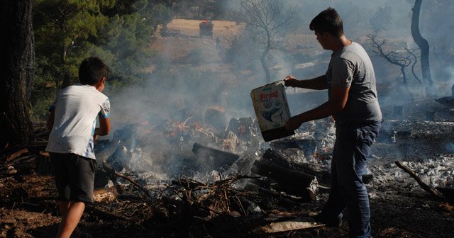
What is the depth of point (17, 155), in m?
5.63
